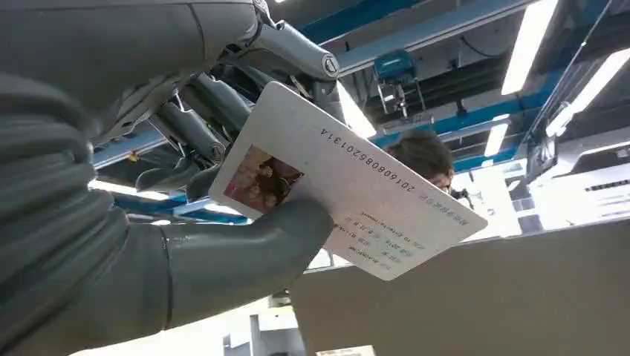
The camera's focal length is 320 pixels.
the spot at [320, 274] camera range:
0.327 meters
